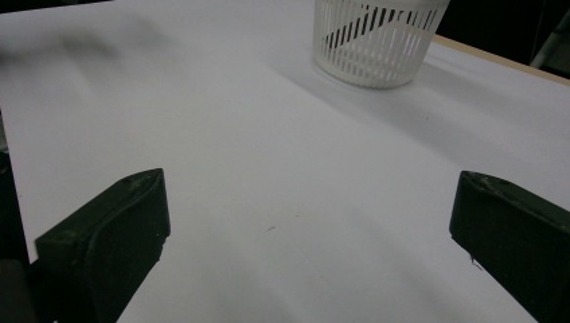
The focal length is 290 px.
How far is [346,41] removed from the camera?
0.963 feet

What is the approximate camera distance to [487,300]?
0.153m

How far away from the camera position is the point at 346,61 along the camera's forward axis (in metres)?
0.305

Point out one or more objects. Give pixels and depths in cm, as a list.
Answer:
- basket (373,41): 27.5 cm

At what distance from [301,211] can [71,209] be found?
147 mm

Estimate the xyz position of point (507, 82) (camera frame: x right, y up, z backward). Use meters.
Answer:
(0.258, 0.091, -0.336)

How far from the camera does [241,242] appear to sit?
0.173 metres

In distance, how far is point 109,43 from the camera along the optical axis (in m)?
0.378

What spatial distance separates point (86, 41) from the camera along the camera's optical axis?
382 mm

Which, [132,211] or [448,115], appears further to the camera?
[448,115]

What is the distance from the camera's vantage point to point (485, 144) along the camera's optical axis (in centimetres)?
25.0

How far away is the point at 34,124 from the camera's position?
0.817 feet

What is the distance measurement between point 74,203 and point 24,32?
356mm

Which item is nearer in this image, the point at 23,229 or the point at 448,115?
the point at 23,229

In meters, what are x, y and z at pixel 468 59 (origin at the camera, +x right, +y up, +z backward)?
(0.239, 0.132, -0.377)

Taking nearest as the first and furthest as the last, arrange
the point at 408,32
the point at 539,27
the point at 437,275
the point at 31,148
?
the point at 437,275
the point at 31,148
the point at 408,32
the point at 539,27

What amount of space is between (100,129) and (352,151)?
0.213 meters

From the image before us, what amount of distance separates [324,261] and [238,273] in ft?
0.160
